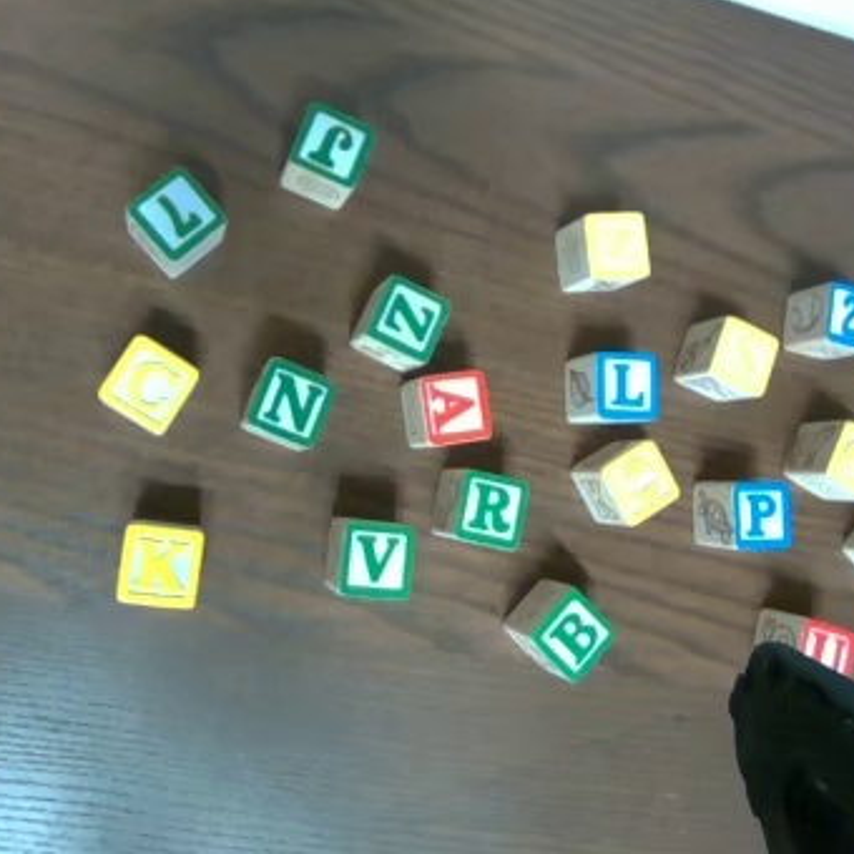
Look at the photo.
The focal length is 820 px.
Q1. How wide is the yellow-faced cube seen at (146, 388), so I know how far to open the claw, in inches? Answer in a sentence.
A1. To fit around the yellow-faced cube seen at (146, 388), the fingers should spread 1 inch.

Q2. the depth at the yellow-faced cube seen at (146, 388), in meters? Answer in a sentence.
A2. The yellow-faced cube seen at (146, 388) is at a depth of 0.32 meters.

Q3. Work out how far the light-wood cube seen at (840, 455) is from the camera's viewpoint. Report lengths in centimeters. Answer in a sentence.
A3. From the viewpoint of this photo, the light-wood cube seen at (840, 455) is 38 centimeters away.

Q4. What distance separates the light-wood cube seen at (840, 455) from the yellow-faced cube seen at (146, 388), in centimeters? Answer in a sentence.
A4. Measured in 3D, the distance from the light-wood cube seen at (840, 455) to the yellow-faced cube seen at (146, 388) is 32 centimeters.

